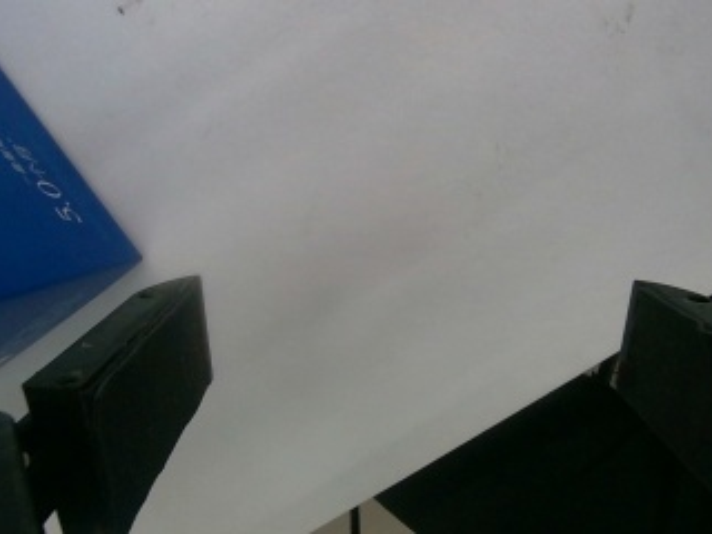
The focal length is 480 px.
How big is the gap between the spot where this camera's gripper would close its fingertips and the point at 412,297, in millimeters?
88

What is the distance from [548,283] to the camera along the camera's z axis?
0.655 ft

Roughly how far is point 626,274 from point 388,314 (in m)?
0.101

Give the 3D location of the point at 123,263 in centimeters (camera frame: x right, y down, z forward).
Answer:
(-8.7, -0.1, 18.2)

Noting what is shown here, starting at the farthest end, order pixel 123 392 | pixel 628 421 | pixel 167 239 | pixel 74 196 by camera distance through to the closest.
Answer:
pixel 628 421 > pixel 167 239 > pixel 74 196 > pixel 123 392

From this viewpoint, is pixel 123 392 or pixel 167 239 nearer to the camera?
pixel 123 392

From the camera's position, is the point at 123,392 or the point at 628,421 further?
the point at 628,421

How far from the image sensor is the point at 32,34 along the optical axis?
0.609 feet

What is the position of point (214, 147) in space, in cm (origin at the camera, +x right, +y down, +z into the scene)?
(-5.6, -4.7, 19.2)

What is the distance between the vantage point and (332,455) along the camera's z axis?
0.211 m

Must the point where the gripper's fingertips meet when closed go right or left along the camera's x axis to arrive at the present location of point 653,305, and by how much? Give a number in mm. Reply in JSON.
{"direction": "right", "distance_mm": 41}

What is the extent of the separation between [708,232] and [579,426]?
17.6cm

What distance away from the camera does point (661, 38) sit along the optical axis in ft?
0.607

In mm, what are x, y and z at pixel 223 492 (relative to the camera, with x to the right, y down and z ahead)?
(-59, 100, 215)

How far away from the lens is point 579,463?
316mm

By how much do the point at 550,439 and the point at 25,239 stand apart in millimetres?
318

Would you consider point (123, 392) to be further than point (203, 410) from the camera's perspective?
No

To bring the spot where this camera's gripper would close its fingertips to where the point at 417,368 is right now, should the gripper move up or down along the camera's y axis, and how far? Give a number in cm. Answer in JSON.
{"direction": "down", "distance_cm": 3.5}

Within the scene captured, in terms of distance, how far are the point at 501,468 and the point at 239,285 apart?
234 mm

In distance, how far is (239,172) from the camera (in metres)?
0.193

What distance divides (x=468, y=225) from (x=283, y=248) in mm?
76

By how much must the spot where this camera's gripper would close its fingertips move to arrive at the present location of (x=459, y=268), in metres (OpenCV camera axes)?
(0.031, -0.007, 0.085)

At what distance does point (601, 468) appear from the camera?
31.3cm

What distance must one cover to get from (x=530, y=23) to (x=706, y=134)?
84mm

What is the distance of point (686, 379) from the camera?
0.077 m

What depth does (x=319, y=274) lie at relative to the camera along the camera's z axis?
0.200 m

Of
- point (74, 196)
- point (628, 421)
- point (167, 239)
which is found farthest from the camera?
point (628, 421)
